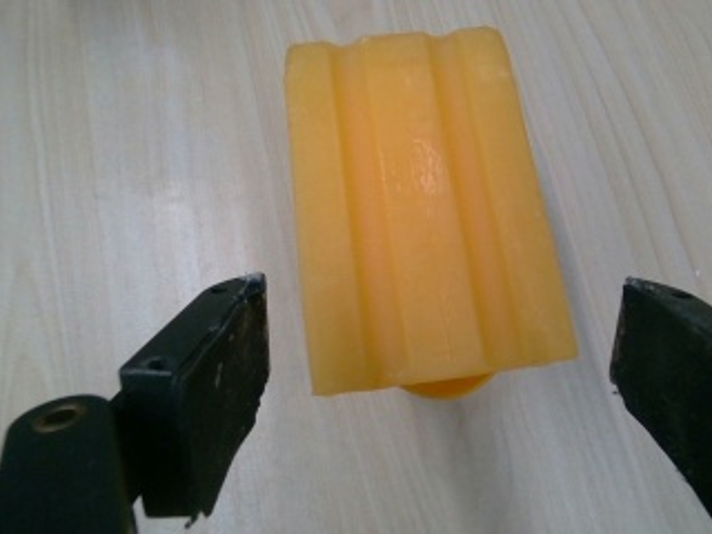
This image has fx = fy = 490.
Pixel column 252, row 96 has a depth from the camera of 25 cm.
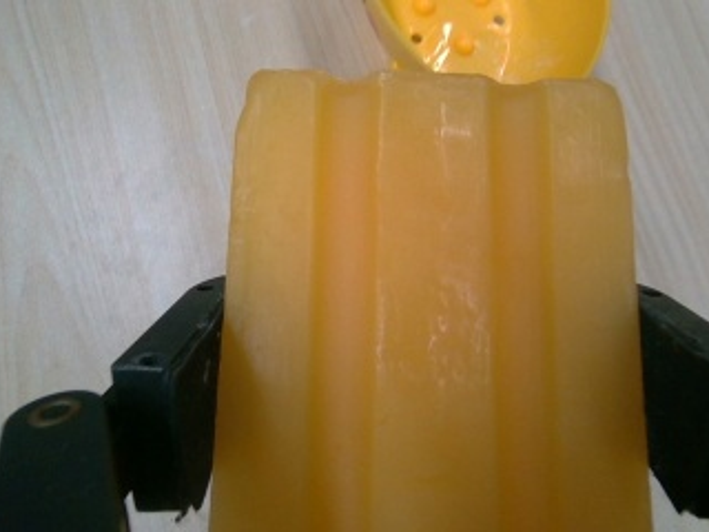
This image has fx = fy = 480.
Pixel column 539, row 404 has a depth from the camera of 7 cm.
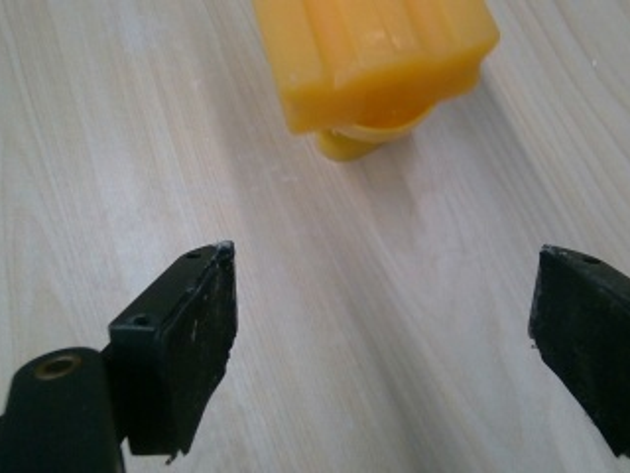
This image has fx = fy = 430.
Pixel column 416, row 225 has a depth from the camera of 20 cm.
